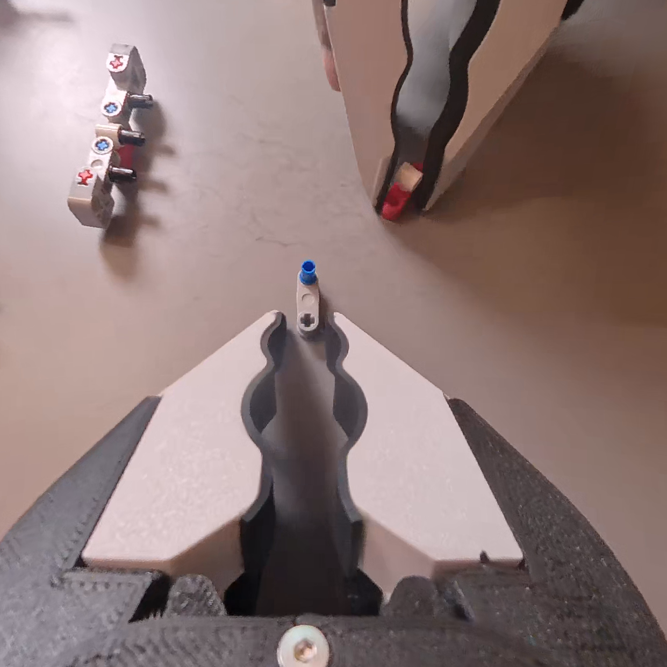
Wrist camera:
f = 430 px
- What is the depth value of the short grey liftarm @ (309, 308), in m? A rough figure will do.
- 0.15 meters.
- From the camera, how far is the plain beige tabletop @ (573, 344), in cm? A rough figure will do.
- 16 centimeters.
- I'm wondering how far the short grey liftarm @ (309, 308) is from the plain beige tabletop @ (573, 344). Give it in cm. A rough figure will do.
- 10 centimeters.
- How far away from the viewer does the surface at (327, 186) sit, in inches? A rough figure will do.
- 7 inches.
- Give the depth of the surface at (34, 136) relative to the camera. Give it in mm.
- 170 millimeters.
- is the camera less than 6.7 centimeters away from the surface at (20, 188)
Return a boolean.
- False
